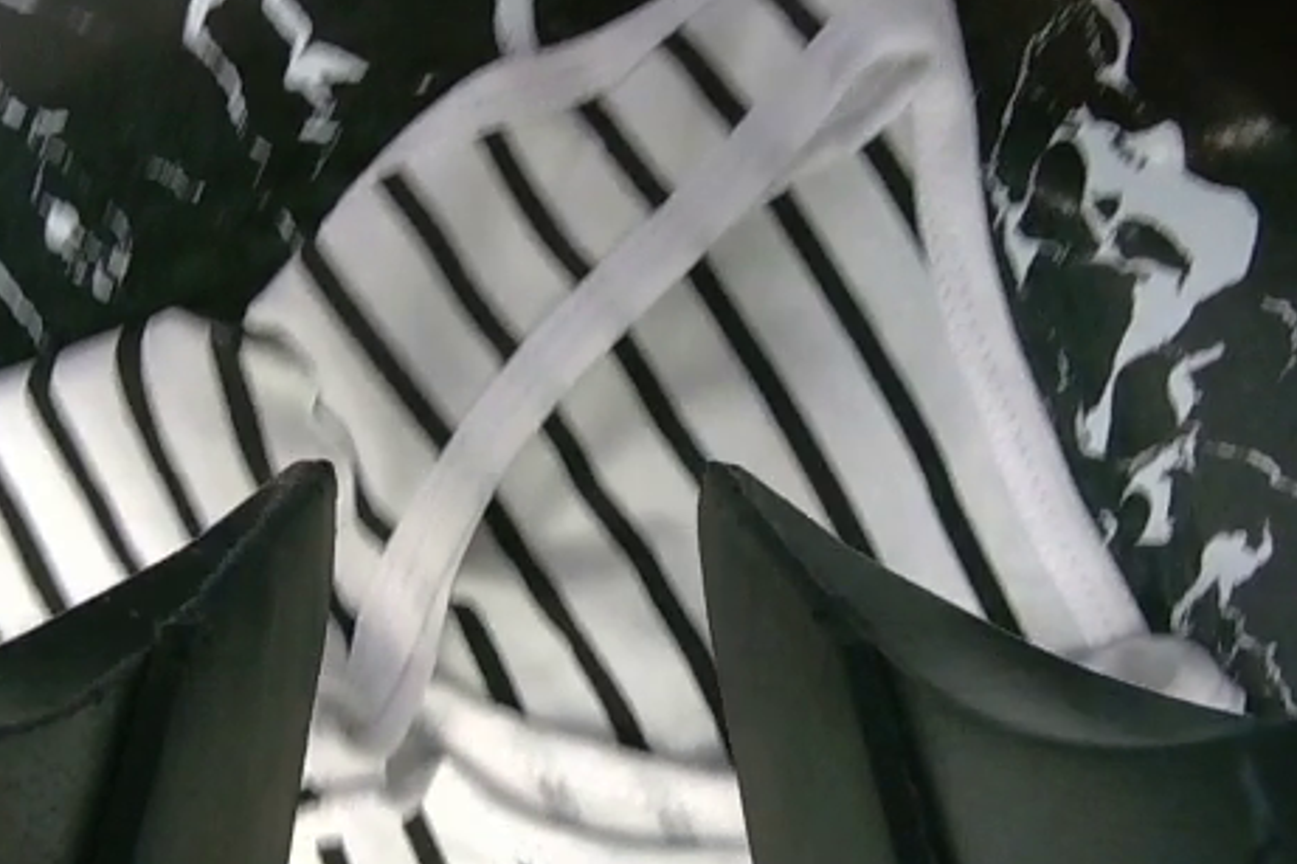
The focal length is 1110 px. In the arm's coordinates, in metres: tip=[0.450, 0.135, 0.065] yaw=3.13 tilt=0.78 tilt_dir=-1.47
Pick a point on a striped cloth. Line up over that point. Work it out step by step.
Striped cloth: at (679, 240)
Spot straight below the gripper: (546, 433)
Gap right in the picture ≈ 0.023 m
Gap up in the picture ≈ 0.033 m
Picture right, in the arm's axes = (cos(yaw), sin(yaw)) = (cos(3.13), sin(3.13)) = (-1.000, 0.012)
Picture up, in the arm's axes = (-sin(yaw), cos(yaw)) = (-0.012, -1.000)
Move = gap right * picture right + gap up * picture up = 0.023 * (-1.000, 0.012) + 0.033 * (-0.012, -1.000) = (-0.023, -0.033) m
New position = tip + move = (0.450, 0.135) + (-0.023, -0.033) = (0.427, 0.102) m
Length of the move = sqrt((-0.023)^2 + (-0.033)^2) = 0.040 m
Lined up before moving (within 0.02 m)? 0.040 >= 0.02, so no
